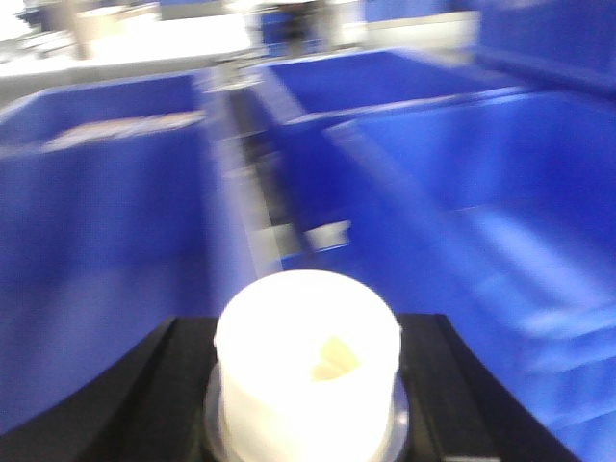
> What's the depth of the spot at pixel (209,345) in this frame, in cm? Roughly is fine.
10
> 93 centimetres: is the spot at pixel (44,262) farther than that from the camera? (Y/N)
N
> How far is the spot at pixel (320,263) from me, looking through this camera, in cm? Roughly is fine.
59
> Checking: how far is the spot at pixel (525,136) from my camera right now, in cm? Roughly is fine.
66
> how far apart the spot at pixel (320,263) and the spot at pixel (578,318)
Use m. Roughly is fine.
0.36
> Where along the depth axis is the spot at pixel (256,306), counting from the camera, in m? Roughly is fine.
0.10
